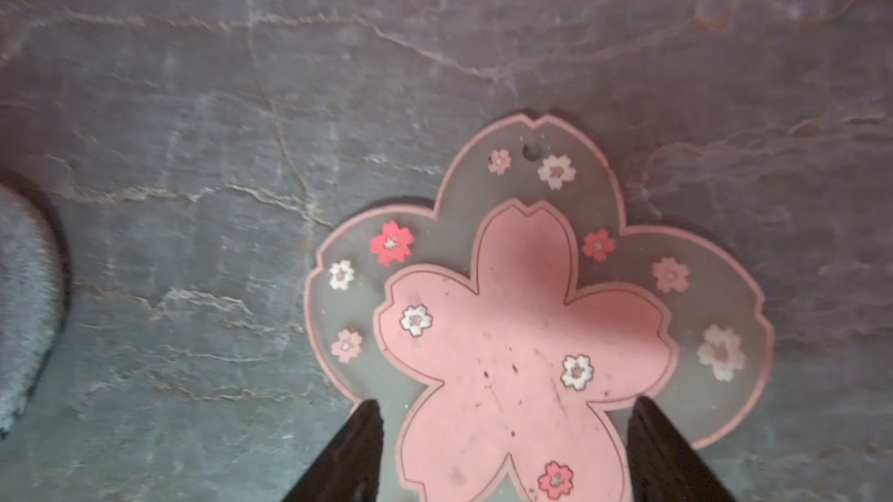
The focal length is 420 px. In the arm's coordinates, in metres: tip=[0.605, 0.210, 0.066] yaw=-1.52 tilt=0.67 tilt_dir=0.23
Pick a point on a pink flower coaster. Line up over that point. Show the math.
Pink flower coaster: at (523, 355)
Spot straight below the gripper: (519, 383)
Gap right in the image ≈ 0.001 m
Gap up in the image ≈ 0.009 m
Image right, in the arm's axes = (cos(yaw), sin(yaw)) = (cos(-1.52), sin(-1.52)) = (0.051, -0.999)
Image up, in the arm's axes = (-sin(yaw), cos(yaw)) = (0.999, 0.051)
Move = gap right * image right + gap up * image up = 0.001 * (0.051, -0.999) + 0.009 * (0.999, 0.051) = (0.009, -0.001) m
Target = tip + move = (0.605, 0.210) + (0.009, -0.001) = (0.614, 0.209) m
Length of the move = sqrt(0.009^2 + (-0.001)^2) = 0.009 m
Lined up before moving (within 0.02 m)? 0.009 < 0.02, so yes
